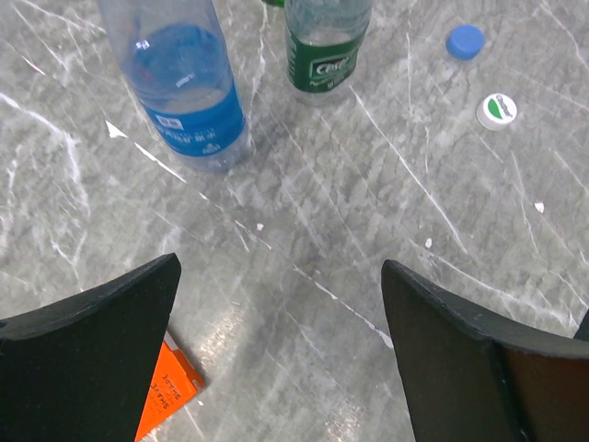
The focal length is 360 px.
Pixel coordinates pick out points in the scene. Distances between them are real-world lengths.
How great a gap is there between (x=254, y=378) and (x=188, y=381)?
1.97 inches

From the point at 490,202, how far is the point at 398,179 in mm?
83

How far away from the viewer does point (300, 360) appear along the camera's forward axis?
10.88 inches

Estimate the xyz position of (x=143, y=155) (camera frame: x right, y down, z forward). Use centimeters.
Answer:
(-13.4, -6.1, 31.9)

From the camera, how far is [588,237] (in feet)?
1.000

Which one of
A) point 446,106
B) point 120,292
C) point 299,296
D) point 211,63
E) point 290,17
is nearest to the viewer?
point 120,292

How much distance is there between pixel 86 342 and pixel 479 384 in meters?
0.087

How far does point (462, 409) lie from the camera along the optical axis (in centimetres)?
8.1

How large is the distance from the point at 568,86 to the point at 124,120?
422 mm

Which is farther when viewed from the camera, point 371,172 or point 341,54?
point 371,172

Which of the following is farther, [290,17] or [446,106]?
[446,106]

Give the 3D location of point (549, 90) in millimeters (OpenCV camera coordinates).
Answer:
(246, -127, 342)

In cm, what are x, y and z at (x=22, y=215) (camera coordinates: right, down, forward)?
(-23.1, -0.7, 30.3)

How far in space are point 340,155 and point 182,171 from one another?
14.0 cm

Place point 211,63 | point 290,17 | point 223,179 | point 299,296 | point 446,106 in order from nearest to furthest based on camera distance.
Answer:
point 211,63 → point 290,17 → point 299,296 → point 223,179 → point 446,106

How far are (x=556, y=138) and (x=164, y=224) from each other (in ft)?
1.185

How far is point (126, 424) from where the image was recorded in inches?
4.19

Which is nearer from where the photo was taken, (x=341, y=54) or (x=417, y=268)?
(x=341, y=54)

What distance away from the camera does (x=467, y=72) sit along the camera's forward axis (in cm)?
34.6

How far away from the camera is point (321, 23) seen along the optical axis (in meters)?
0.236

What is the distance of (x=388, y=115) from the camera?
1.091 feet

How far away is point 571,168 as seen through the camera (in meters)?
0.321

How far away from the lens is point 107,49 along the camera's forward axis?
34.8cm
